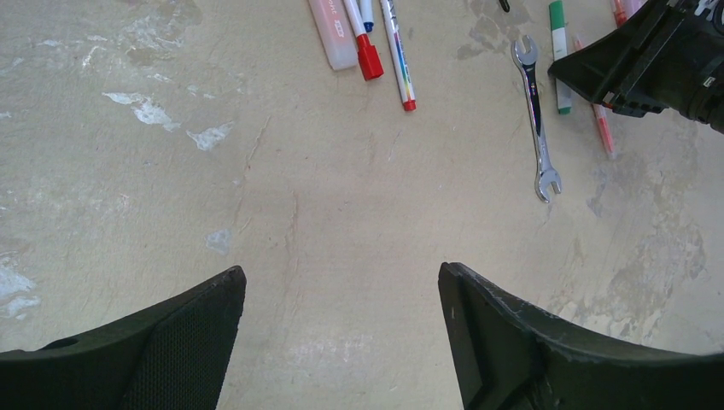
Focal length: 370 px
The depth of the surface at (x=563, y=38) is 0.399 meters.
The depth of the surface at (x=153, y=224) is 0.230 meters.
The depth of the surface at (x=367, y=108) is 0.298 meters.
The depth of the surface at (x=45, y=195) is 0.206 meters.
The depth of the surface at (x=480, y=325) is 0.099 meters.
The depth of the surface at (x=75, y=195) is 0.212 meters.
